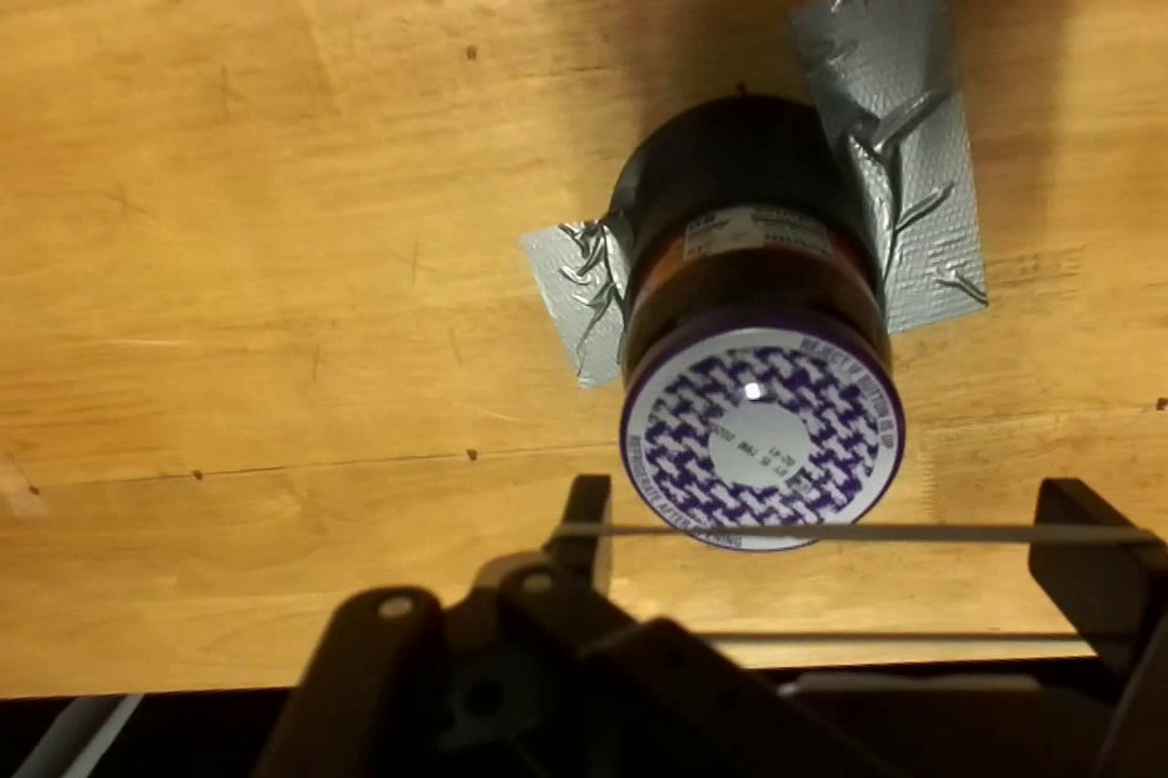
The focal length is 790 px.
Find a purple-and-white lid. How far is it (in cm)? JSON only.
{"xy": [760, 433], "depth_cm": 18.3}
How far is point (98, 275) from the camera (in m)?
0.320
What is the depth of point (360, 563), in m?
0.396
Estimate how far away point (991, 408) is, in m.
0.328
